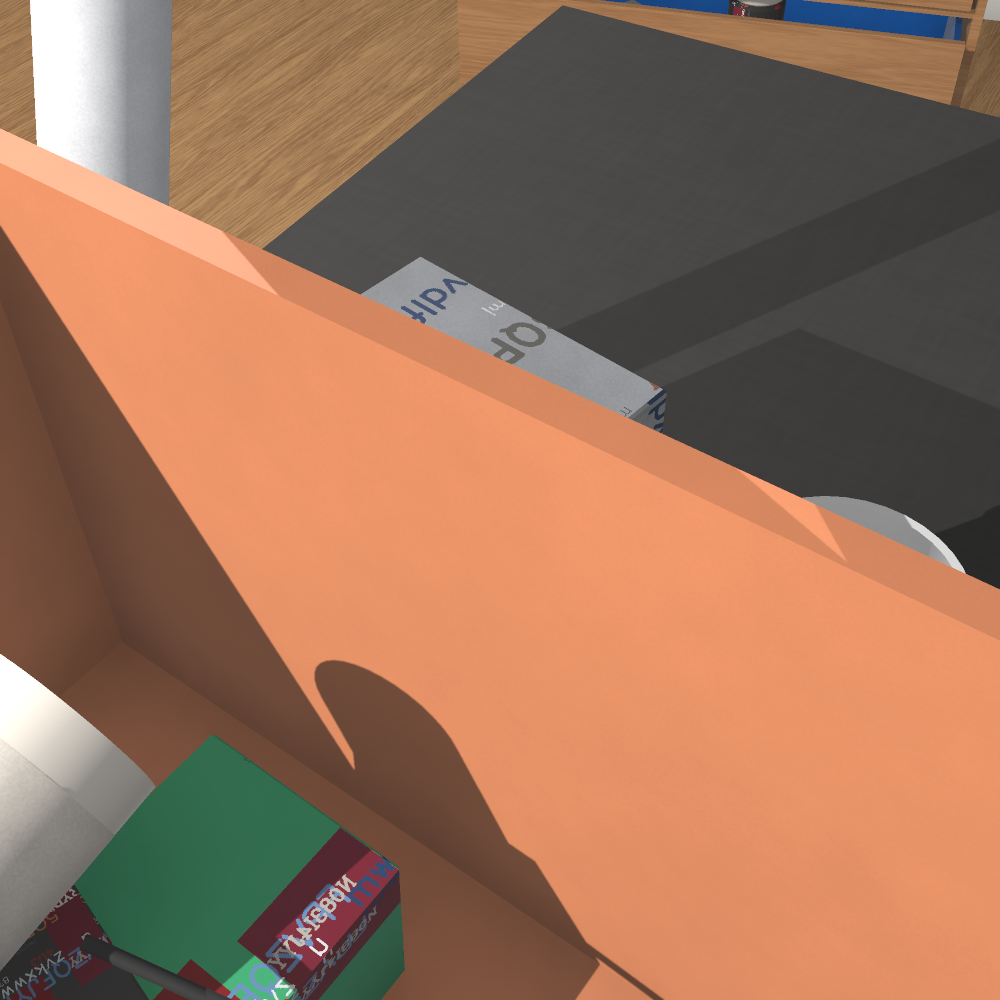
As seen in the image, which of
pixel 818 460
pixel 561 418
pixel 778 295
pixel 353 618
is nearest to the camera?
pixel 561 418

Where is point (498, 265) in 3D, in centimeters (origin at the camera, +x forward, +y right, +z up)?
(67.2, -0.1, 12.1)

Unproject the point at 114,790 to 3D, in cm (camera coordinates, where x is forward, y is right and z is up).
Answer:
(31.1, -9.2, -6.9)

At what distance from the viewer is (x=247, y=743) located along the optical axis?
0.468m

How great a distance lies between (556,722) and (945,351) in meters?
0.369

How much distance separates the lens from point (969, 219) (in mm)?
695

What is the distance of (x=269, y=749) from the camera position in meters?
0.466

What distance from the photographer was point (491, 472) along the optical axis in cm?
28.5

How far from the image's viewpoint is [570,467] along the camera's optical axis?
267 millimetres

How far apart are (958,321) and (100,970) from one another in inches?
19.25

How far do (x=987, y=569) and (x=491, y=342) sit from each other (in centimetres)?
25.5

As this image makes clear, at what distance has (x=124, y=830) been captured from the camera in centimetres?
36.4

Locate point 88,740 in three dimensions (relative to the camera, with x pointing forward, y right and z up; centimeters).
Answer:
(30.5, -9.6, -5.6)

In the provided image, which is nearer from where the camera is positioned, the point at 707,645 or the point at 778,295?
the point at 707,645

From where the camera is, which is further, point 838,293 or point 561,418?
point 838,293

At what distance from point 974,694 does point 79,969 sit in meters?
0.233

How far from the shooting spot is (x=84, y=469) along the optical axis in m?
0.421

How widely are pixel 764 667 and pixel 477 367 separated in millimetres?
86

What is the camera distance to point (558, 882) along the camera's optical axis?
1.285 ft

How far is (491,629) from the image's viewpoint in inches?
12.82

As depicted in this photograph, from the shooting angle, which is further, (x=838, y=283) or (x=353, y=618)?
(x=838, y=283)

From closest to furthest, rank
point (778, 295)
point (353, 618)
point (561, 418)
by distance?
point (561, 418) < point (353, 618) < point (778, 295)

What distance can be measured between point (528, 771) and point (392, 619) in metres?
0.057
